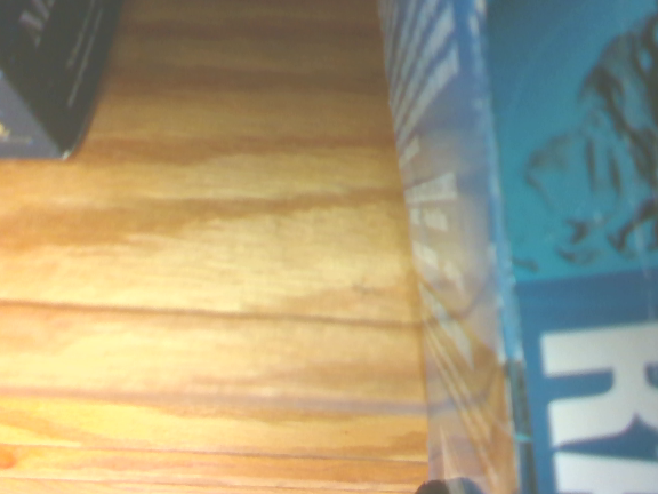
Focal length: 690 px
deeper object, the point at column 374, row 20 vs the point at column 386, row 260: The point at column 374, row 20
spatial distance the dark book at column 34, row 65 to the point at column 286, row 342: 8.6 cm
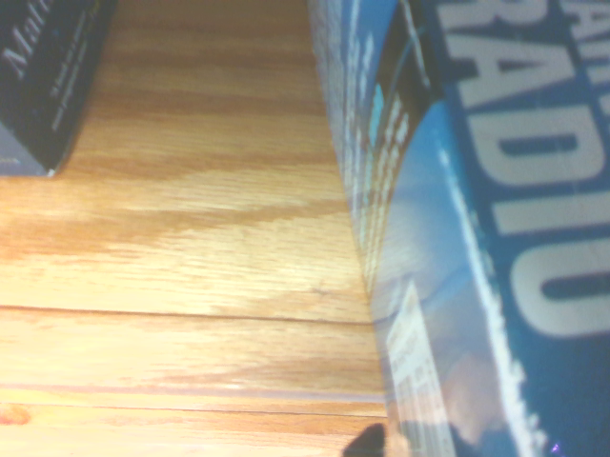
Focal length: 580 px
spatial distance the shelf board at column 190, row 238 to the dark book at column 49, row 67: 6.0 cm
